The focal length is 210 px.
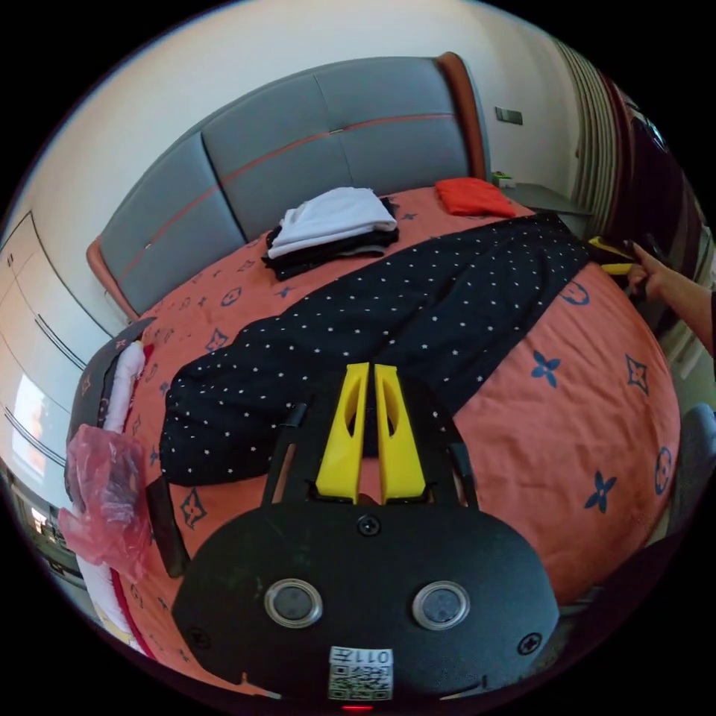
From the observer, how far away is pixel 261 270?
18.42 inches

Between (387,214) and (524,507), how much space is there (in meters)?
0.51

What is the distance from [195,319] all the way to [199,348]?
0.19 meters

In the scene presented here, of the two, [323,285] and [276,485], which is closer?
[276,485]

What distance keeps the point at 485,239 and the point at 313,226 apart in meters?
0.34

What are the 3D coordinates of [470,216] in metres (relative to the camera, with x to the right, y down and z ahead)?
(0.257, -0.349, 0.389)

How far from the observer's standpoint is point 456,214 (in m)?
0.40

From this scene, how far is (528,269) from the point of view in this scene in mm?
247

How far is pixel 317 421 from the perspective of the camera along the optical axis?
84 mm

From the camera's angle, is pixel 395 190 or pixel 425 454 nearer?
pixel 425 454

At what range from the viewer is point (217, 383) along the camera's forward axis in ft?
0.85

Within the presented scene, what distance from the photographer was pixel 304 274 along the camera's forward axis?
39.9 cm

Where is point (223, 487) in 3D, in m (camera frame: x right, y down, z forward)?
(-0.171, 0.152, 0.196)

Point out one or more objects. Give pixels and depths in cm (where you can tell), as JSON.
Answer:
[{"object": "orange bed", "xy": [582, 418]}, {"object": "black polka dot pants", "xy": [388, 314], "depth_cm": 26.6}]

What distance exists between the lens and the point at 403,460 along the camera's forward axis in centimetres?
7.0

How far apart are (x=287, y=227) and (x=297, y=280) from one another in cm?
17.6

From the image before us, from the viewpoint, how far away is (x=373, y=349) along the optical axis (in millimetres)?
247

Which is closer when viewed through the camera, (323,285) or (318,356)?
(318,356)
